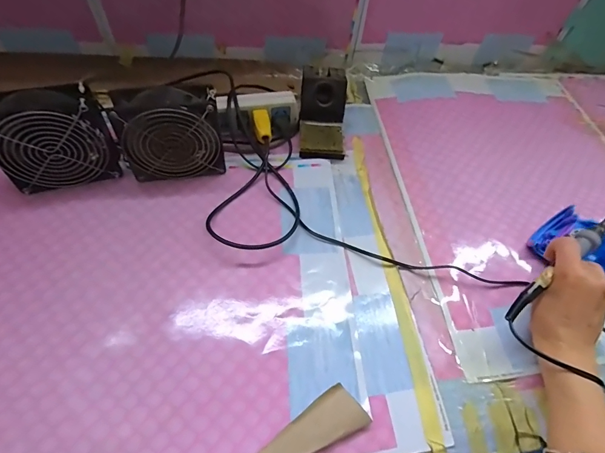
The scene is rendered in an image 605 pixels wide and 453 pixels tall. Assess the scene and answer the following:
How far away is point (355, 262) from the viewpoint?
0.452 metres

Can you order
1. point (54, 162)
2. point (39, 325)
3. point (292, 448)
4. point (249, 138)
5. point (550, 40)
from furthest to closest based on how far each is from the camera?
point (550, 40) → point (249, 138) → point (54, 162) → point (39, 325) → point (292, 448)

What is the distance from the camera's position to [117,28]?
60.9 cm

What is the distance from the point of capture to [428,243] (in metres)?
0.482

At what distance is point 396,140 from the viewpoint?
589mm

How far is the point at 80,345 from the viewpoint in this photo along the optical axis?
37.8 centimetres

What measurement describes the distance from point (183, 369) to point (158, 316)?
0.217 ft

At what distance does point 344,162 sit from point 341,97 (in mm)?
106

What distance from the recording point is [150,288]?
41.9cm

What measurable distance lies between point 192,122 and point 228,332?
24.9cm

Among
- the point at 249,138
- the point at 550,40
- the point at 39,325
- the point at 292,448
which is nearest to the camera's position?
the point at 292,448

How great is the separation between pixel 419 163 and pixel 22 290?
20.81 inches

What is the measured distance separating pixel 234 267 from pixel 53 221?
23.3 centimetres

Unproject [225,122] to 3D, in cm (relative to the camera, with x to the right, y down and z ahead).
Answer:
(-11.1, -15.1, 53.5)

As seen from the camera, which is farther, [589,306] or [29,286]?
[29,286]

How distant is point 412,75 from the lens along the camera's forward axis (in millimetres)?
670

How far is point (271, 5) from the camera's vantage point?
27.13 inches

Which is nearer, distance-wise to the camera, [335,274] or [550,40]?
[335,274]

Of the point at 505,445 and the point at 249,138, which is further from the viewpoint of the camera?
the point at 249,138

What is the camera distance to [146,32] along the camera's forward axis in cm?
62.5

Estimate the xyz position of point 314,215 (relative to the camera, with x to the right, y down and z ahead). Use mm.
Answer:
(16, -15, 489)

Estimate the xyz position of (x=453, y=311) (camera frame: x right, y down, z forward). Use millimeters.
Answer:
(180, 101, 427)

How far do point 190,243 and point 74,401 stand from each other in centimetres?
19.3
